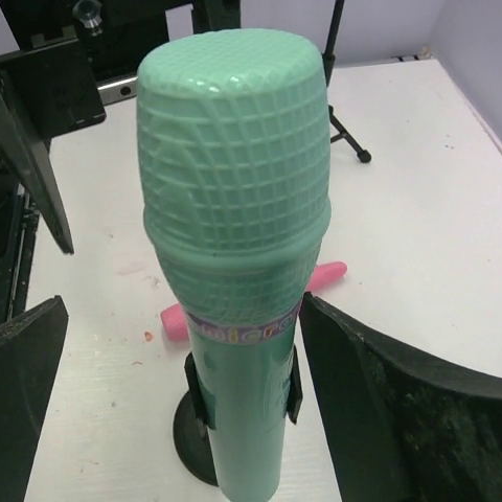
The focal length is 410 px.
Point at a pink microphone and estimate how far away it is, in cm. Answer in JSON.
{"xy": [325, 274], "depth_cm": 50.0}
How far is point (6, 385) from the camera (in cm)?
10.4
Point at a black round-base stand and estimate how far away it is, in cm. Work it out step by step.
Location: (192, 445)
Edge pixels: (181, 398), (200, 479)
Apparent size = sqrt((200 - 181)^2 + (479 - 398)^2) = 83 px
Physical size ≈ 8.1 cm
Distance = focal length * physical size / apparent size = 410 * 8.1 / 83 = 40.0 cm
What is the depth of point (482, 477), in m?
0.058
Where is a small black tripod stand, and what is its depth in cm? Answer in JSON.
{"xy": [362, 154], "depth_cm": 61.5}
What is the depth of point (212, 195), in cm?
8.1
